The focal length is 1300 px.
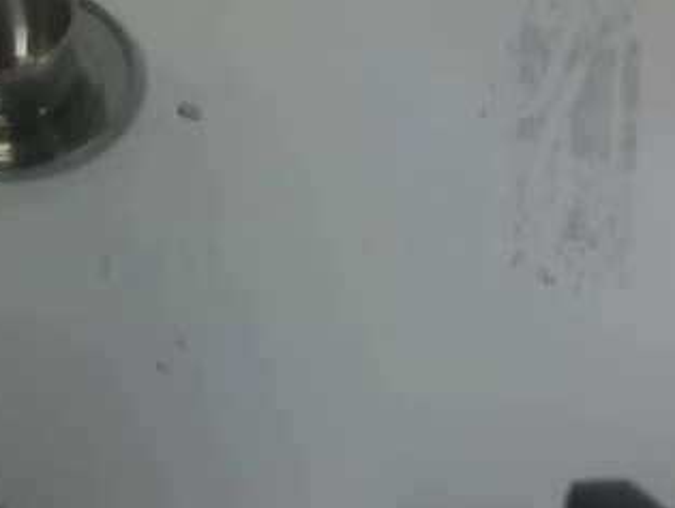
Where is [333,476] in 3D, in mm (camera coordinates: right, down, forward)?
(-1, 66, 391)

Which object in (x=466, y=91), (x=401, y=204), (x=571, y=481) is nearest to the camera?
(x=571, y=481)

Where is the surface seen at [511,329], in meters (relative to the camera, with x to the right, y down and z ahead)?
(0.056, 0.024, 0.427)

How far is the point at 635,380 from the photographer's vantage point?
419 mm

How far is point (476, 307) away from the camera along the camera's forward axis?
431 mm

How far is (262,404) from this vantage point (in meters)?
0.40

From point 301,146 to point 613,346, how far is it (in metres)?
0.13

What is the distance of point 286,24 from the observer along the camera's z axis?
50.3 cm

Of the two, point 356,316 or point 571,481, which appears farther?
point 356,316

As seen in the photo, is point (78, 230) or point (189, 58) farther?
point (189, 58)

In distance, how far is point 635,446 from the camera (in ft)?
1.33

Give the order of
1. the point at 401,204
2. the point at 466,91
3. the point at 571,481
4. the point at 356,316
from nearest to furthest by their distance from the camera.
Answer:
the point at 571,481 → the point at 356,316 → the point at 401,204 → the point at 466,91

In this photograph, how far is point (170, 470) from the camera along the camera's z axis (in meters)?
0.39

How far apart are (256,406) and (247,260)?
0.06m

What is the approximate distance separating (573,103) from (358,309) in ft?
0.41

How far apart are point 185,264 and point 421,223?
0.08 metres

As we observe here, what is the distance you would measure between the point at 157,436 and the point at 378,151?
137 mm

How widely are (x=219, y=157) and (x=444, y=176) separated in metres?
0.08

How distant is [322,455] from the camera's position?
0.40 metres

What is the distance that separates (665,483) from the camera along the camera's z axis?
0.40 meters

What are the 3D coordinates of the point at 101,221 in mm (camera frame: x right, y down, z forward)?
(-80, -11, 441)

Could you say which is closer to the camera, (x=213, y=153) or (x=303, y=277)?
(x=303, y=277)

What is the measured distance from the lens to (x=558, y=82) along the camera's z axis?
49.3 centimetres
